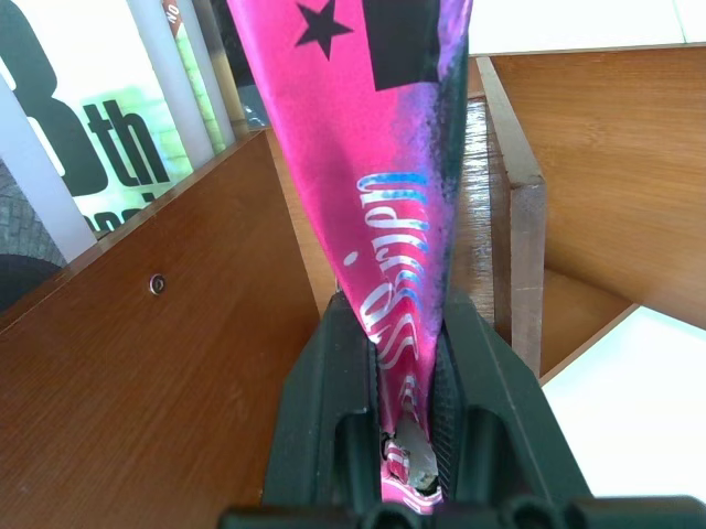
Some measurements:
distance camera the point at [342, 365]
The z-distance from the camera to the point at [342, 365] is 66 mm.

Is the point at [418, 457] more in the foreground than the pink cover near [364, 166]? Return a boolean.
False

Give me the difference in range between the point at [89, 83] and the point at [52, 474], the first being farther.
Relative to the camera, the point at [89, 83] is deeper than the point at [52, 474] by 60 mm.

